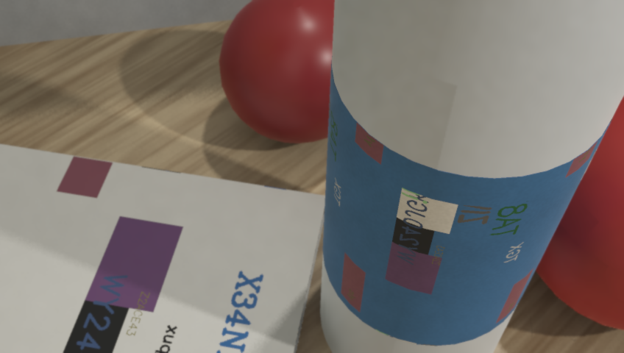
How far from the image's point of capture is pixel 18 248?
0.250 metres

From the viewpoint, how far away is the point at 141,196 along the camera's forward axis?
0.264m

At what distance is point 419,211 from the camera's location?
0.496 feet

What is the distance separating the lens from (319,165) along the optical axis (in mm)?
286

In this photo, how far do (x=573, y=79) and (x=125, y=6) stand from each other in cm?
24.2

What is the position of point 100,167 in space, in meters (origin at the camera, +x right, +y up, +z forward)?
(-0.078, 0.003, 0.272)

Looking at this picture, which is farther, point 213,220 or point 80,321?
point 213,220

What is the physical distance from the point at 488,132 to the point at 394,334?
8.6 cm

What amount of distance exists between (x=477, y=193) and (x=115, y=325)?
5.46 inches

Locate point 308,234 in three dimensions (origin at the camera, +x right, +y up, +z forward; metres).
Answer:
(-0.001, -0.020, 0.255)

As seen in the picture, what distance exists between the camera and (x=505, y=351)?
0.240 metres

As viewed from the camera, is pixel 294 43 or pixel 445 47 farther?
pixel 294 43

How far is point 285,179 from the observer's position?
28.1 cm

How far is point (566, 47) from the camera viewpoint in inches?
4.57

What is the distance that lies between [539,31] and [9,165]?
0.217 m

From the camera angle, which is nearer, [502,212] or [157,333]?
[502,212]

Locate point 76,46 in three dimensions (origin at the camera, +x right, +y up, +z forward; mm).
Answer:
(-104, 57, 324)

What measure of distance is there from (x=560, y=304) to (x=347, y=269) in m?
0.099

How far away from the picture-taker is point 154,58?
32.0 cm

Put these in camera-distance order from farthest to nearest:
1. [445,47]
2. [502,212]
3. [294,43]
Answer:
1. [294,43]
2. [502,212]
3. [445,47]

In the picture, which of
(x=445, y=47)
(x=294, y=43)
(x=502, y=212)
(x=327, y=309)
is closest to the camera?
(x=445, y=47)

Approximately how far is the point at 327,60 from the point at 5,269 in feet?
0.422

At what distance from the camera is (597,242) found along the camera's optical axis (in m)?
0.204
